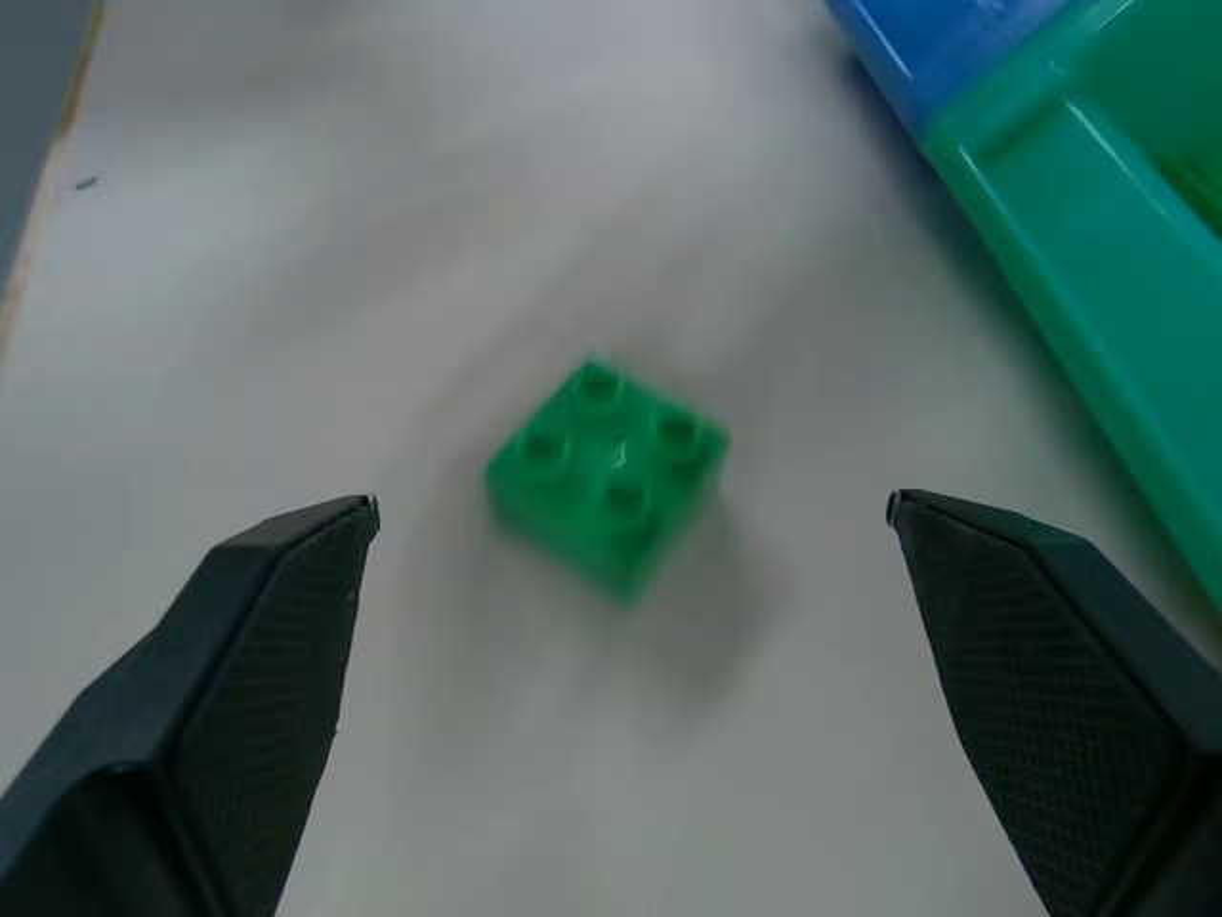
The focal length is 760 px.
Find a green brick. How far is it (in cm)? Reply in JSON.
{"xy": [604, 476], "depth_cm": 13.0}
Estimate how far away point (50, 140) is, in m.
0.200
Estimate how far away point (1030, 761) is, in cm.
7.2
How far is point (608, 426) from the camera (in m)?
0.135
